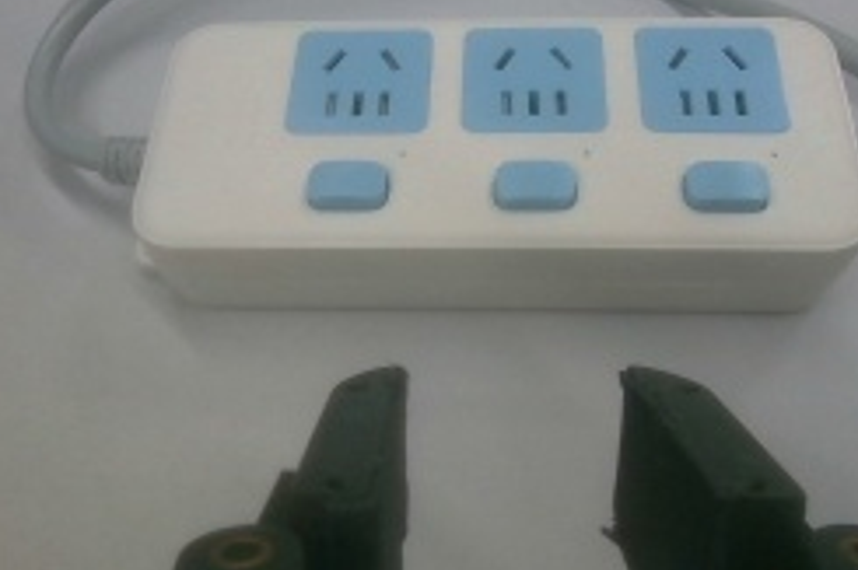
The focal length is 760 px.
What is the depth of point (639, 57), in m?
0.186
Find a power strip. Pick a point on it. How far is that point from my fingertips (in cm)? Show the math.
Where the fingertips would meet: at (507, 421), depth ≈ 11.2 cm
Power strip: at (604, 162), depth ≈ 17.3 cm
Ahead = object depth − fingertip depth = 17.3 − 11.2 = 6.1 cm
Right of the fingertips ≈ 2.7 cm
Down from the fingertips ≈ -5.6 cm
Straight-line distance = √(ahead² + right² + down²) = √(6.1² + 2.7² + (-5.6)²) = 8.7 cm
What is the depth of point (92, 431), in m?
0.183
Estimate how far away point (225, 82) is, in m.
0.189
